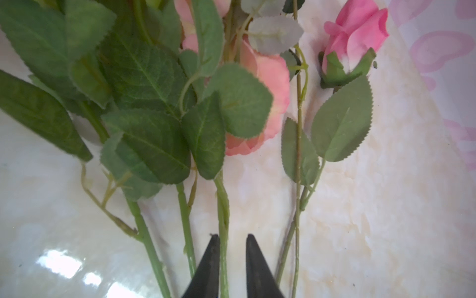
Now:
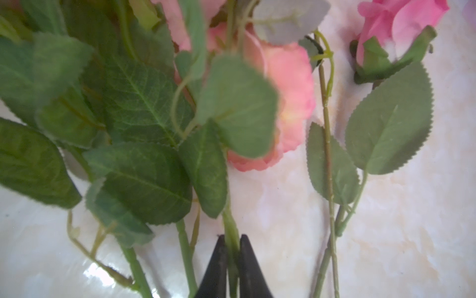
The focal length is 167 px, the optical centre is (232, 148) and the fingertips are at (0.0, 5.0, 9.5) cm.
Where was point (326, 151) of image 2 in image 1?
[297, 144]
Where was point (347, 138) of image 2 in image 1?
[312, 132]
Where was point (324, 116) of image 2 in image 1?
[298, 115]
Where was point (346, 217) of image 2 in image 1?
[308, 194]
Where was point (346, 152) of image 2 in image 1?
[311, 143]
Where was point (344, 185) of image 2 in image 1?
[308, 169]
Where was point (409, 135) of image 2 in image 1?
[356, 132]
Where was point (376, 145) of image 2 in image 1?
[333, 139]
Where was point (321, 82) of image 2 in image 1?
[298, 88]
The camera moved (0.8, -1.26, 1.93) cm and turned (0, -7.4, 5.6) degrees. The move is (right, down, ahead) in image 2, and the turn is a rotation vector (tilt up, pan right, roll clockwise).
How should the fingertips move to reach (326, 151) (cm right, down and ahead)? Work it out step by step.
In image 1: (297, 144)
Lens distortion: small
With the camera's turn undone = (297, 144) rotated by (0, 7.4, -5.6) degrees = (323, 136)
Shift in y = 136 − 151 = -15 px
Pixels from centre = 136 − 148 = -12 px
Depth = (focal length × move down − pixels from centre × move ahead) ÷ shift = (167 × (-1.26) − (-12) × 1.93) ÷ (-15) = (-210.42 − (-23.16)) ÷ (-15) = -187.26 ÷ (-15) = 12.5 cm
Right of the camera = (x − centre x) × depth ÷ focal length = (326 − 232) × 12.5 ÷ 167 = 7.0 cm
Down from the camera = (y − centre y) × depth ÷ focal length = (151 − 148) × 12.5 ÷ 167 = 0.2 cm
Offset = (right, down, depth) − fingertips = (7.0, 0.2, 12.5) − (0.0, 5.0, 9.5) = (7.0, -4.8, 3.0) cm
If I closed now, would that point be between the fingertips? no
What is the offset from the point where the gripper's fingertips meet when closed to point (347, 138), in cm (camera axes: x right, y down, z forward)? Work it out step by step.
In image 1: (312, 132)
Lens distortion: small, but non-square pixels can throw off triangulation
Depth by eye ≈ 12.1 cm
Right of the camera = (x − centre x) × depth ÷ focal length = (347 − 232) × 12.1 ÷ 167 = 8.3 cm
Down from the camera = (y − centre y) × depth ÷ focal length = (138 − 148) × 12.1 ÷ 167 = -0.7 cm
Offset = (right, down, depth) − fingertips = (8.3, -0.7, 12.1) − (0.0, 5.0, 9.5) = (8.3, -5.7, 2.6) cm
If I closed now, would that point be between the fingertips? no
